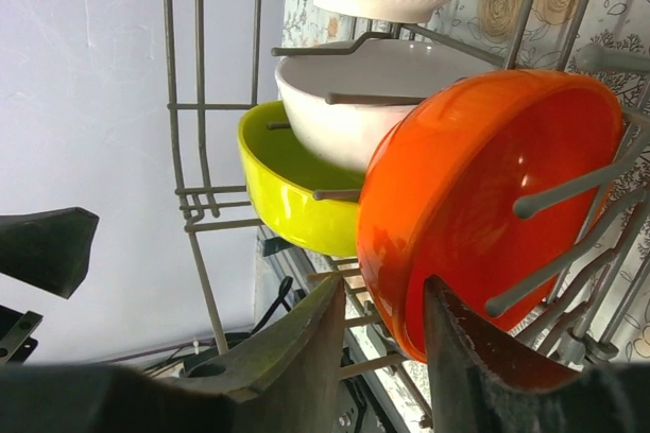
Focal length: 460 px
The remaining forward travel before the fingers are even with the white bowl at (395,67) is 5 inches.
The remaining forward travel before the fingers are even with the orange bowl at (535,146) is 2 inches.
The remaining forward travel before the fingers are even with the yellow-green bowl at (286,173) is 3 inches.
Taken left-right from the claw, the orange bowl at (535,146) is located 2 inches right.
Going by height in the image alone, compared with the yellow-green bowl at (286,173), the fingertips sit lower.
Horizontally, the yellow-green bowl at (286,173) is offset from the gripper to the left.
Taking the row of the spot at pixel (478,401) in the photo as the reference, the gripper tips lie above it.
